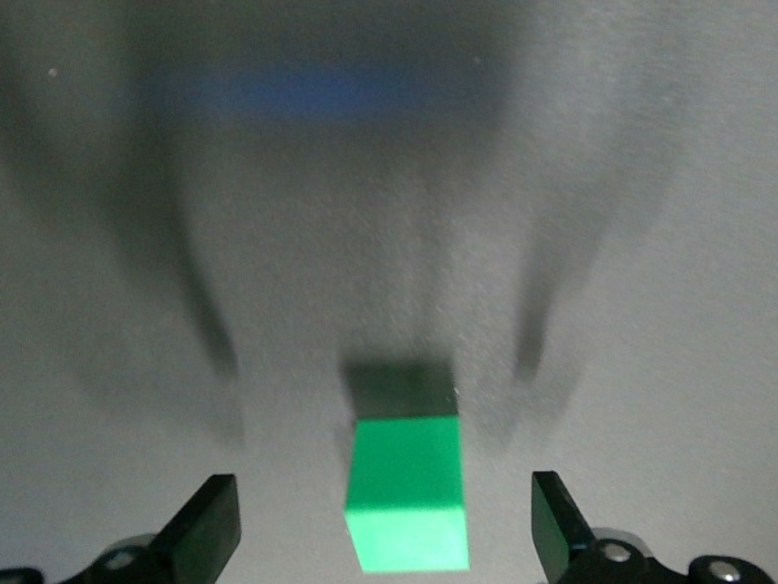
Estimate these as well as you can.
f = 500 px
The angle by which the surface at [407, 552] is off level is 2°.
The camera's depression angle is 56°.
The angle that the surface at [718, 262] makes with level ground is 0°.
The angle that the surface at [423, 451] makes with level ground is 89°.
